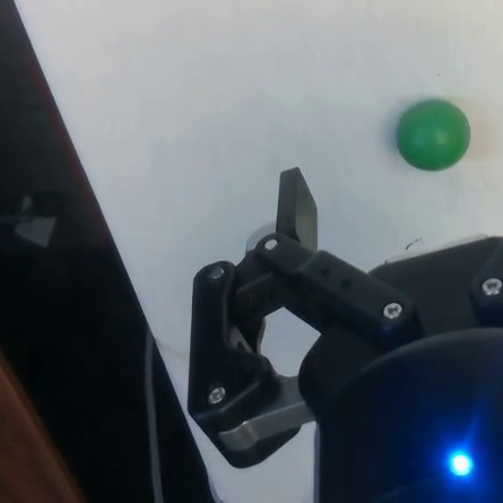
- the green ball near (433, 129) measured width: 4.2 centimeters
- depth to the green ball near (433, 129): 39.3 centimeters
